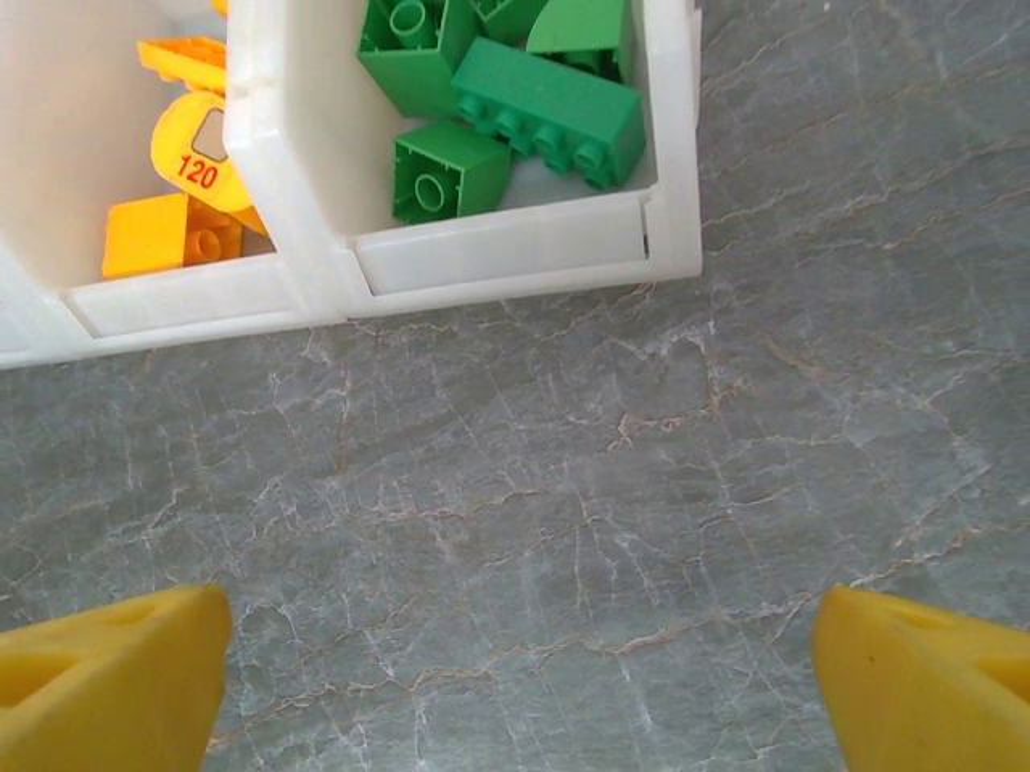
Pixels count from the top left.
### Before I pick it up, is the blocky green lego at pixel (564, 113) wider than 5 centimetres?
No.

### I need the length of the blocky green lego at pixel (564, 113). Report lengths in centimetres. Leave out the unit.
6.8

